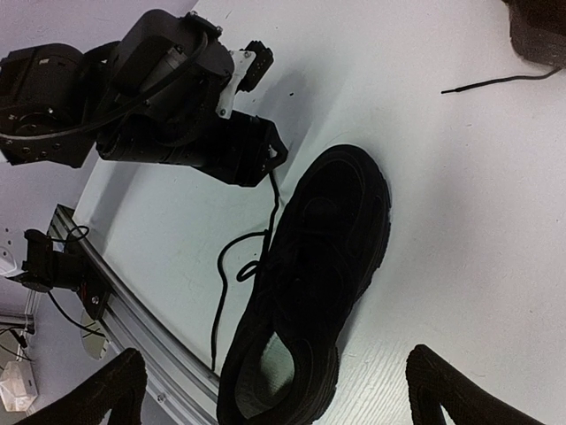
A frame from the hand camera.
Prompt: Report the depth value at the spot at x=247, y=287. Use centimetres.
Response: That's 33.8 centimetres.

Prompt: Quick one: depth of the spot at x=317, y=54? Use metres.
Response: The camera is 0.384 metres from the spot at x=317, y=54.

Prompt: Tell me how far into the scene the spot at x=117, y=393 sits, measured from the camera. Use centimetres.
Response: 7.3 centimetres.

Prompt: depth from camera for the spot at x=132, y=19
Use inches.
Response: Around 20.2 inches.

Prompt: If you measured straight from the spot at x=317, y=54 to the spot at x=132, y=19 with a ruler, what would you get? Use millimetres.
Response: Around 434 millimetres, point to point.

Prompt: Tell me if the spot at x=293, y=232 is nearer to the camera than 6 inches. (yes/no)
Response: No

